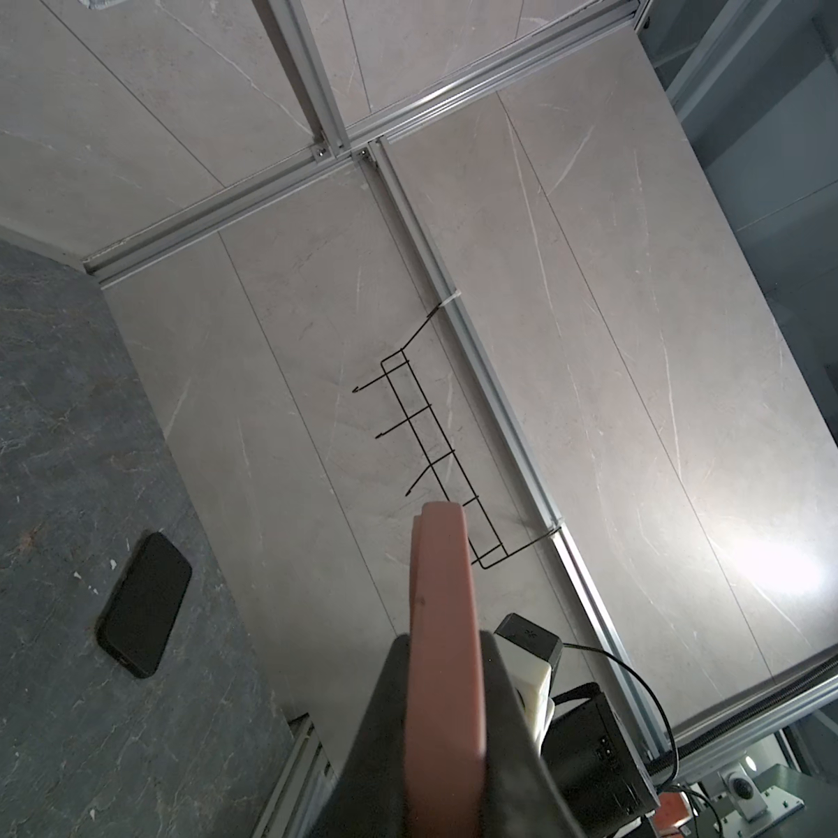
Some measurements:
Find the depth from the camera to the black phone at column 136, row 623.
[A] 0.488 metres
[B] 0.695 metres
A
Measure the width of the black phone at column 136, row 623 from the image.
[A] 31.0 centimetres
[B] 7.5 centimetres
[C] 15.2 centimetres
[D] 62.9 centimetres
B
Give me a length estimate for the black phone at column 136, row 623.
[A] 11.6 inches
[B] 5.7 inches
B
